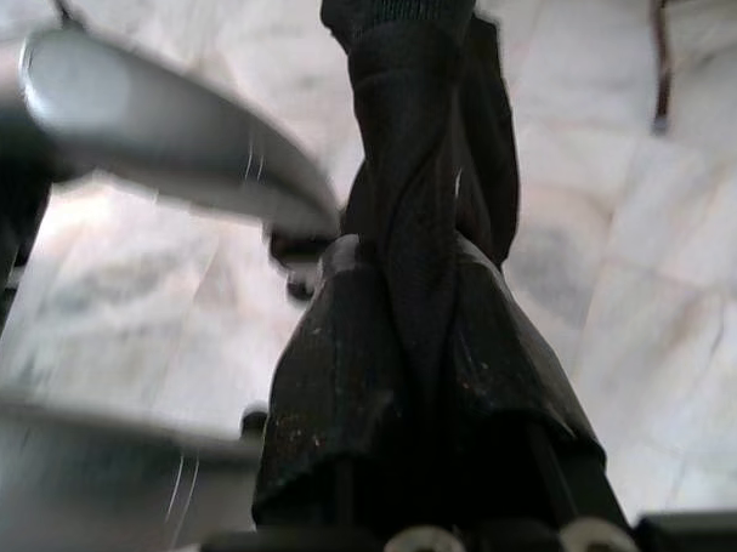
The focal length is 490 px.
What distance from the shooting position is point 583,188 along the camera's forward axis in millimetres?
876

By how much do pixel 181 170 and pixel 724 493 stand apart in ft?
2.664

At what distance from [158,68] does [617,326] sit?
752 mm

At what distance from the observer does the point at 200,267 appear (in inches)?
37.75

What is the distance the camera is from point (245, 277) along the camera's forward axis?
934mm

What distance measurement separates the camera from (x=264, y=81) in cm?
104.2

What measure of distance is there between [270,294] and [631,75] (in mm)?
809

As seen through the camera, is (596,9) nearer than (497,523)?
No

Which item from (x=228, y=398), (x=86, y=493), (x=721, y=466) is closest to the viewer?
(x=86, y=493)

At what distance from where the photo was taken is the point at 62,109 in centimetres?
25.1

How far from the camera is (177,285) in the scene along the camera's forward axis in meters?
0.954

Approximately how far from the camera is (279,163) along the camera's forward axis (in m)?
0.368

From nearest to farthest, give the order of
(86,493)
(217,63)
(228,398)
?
(86,493)
(228,398)
(217,63)

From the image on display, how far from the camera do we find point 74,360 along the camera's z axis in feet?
3.096

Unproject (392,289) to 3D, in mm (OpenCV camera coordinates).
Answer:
(3, 2, 63)

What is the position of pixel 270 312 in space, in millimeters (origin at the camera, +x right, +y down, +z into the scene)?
(-179, 66, 901)

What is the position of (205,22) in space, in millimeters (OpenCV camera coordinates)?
(-384, -601, 1144)

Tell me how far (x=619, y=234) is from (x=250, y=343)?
2.220 feet

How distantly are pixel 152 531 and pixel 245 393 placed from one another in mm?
621

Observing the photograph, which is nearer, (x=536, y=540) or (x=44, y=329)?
(x=536, y=540)

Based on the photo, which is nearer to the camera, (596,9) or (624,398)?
(624,398)

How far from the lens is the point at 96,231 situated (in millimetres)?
1035

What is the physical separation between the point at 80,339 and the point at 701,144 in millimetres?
1217
